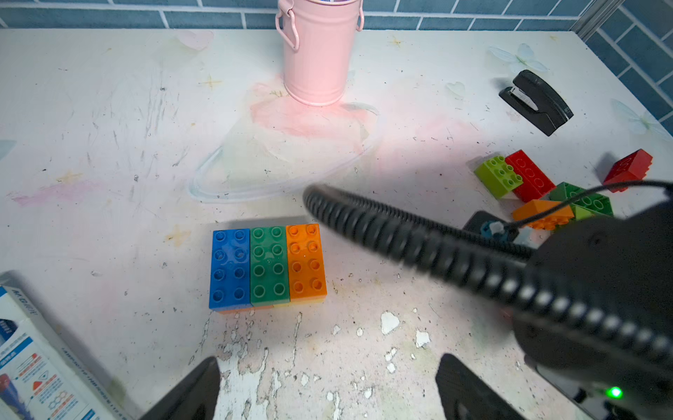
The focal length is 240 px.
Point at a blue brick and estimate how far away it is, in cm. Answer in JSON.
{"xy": [230, 257], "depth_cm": 20.5}
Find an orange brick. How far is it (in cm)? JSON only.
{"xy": [305, 247], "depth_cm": 21.6}
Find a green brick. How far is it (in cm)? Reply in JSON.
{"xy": [270, 285], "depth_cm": 19.9}
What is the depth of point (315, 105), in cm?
33.6
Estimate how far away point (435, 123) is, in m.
0.36
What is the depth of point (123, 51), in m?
0.34
